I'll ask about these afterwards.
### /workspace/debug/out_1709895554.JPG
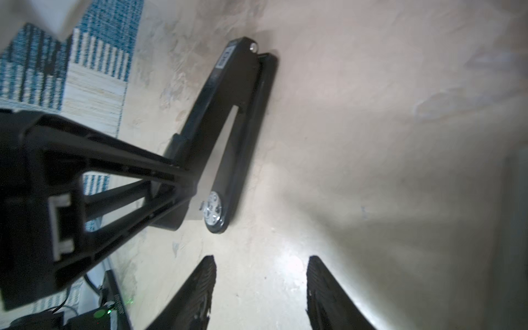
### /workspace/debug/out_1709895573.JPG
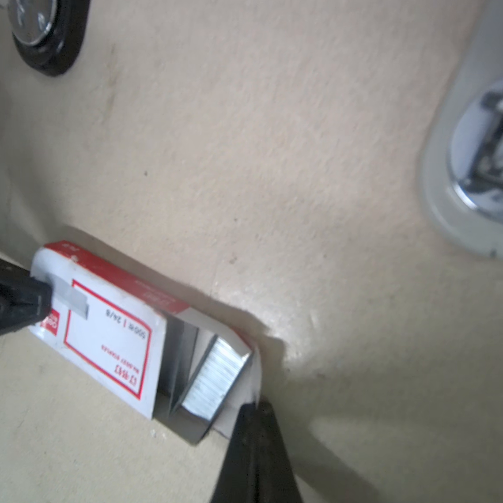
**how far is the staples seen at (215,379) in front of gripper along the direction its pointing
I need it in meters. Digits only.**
0.007

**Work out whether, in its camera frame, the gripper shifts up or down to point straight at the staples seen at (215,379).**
up

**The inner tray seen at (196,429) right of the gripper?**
nope

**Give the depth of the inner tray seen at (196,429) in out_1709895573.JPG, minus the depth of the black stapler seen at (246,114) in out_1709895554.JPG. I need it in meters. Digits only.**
-0.057

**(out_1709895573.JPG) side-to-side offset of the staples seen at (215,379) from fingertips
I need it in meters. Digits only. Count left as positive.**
+0.012

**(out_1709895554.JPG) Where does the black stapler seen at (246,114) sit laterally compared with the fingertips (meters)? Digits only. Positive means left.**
+0.011

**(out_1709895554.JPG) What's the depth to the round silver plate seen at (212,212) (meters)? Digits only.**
0.172

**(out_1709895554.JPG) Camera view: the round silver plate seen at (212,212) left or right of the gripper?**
left

